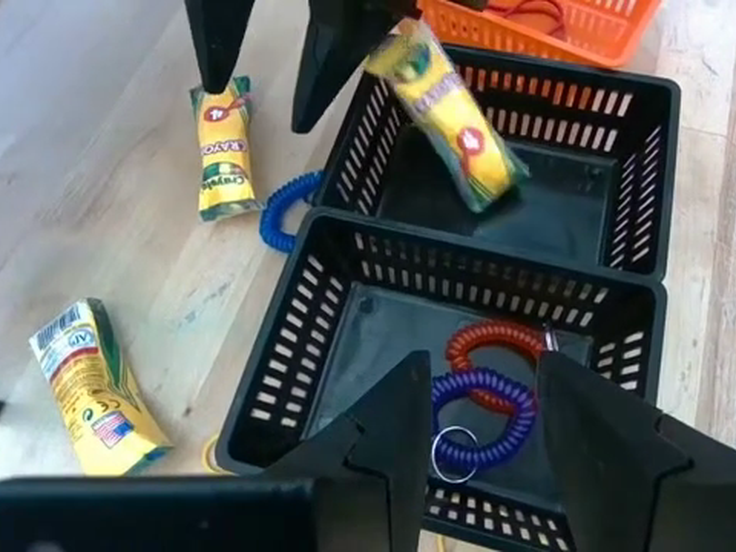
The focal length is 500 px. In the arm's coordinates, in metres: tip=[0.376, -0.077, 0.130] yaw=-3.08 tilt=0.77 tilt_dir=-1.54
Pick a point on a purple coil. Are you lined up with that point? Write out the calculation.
Purple coil: pixel (459, 457)
Where the gripper would land if lowered vertically: (452, 438)
Error right in the image ≈ 0.002 m
Error up in the image ≈ -0.009 m
Image right, in the arm's axes = (cos(yaw), sin(yaw)) = (cos(-3.08), sin(-3.08)) = (-0.998, -0.062)
Image up, in the arm's axes = (-sin(yaw), cos(yaw)) = (0.062, -0.998)
Move = error right * image right + error up * image up = 0.002 * (-0.998, -0.062) + (-0.009) * (0.062, -0.998) = (-0.003, 0.009) m
Target = tip + move = (0.376, -0.077) + (-0.003, 0.009) = (0.373, -0.068) m
Distance to move = sqrt((-0.003)^2 + 0.009^2) = 0.009 m
Lined up (within 0.02 m)? 0.009 < 0.02, so yes
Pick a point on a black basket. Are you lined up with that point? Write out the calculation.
Black basket: pixel (586, 120)
Where the gripper would land if lowered vertically: (452, 438)
Error right in the image ≈ 0.074 m
Error up in the image ≈ 0.161 m
Image right, in the arm's axes = (cos(yaw), sin(yaw)) = (cos(-3.08), sin(-3.08)) = (-0.998, -0.062)
Image up, in the arm's axes = (-sin(yaw), cos(yaw)) = (0.062, -0.998)
Move = error right * image right + error up * image up = 0.074 * (-0.998, -0.062) + 0.161 * (0.062, -0.998) = (-0.064, -0.165) m
Target = tip + move = (0.376, -0.077) + (-0.064, -0.165) = (0.312, -0.242) m
Distance to move = sqrt((-0.064)^2 + (-0.165)^2) = 0.177 m
Lined up (within 0.02 m)? 0.177 >= 0.02, so no
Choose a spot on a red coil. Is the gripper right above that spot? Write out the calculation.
Red coil: pixel (489, 331)
Where the gripper would land if lowered vertically: (452, 438)
Error right in the image ≈ 0.018 m
Error up in the image ≈ 0.048 m
Image right, in the arm's axes = (cos(yaw), sin(yaw)) = (cos(-3.08), sin(-3.08)) = (-0.998, -0.062)
Image up, in the arm's axes = (-sin(yaw), cos(yaw)) = (0.062, -0.998)
Move = error right * image right + error up * image up = 0.018 * (-0.998, -0.062) + 0.048 * (0.062, -0.998) = (-0.015, -0.049) m
Target = tip + move = (0.376, -0.077) + (-0.015, -0.049) = (0.361, -0.126) m
Distance to move = sqrt((-0.015)^2 + (-0.049)^2) = 0.051 m
Lined up (within 0.02 m)? 0.051 >= 0.02, so no
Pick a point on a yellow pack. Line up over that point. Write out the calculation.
Yellow pack: pixel (118, 439)
Where the gripper would land if lowered vertically: (452, 438)
Error right in the image ≈ -0.144 m
Error up in the image ≈ -0.002 m
Image right, in the arm's axes = (cos(yaw), sin(yaw)) = (cos(-3.08), sin(-3.08)) = (-0.998, -0.062)
Image up, in the arm's axes = (-sin(yaw), cos(yaw)) = (0.062, -0.998)
Move = error right * image right + error up * image up = -0.144 * (-0.998, -0.062) + (-0.002) * (0.062, -0.998) = (0.144, 0.011) m
Target = tip + move = (0.376, -0.077) + (0.144, 0.011) = (0.520, -0.066) m
Distance to move = sqrt(0.144^2 + 0.011^2) = 0.144 m
Lined up to begin with (within 0.02 m)? 0.144 >= 0.02, so no
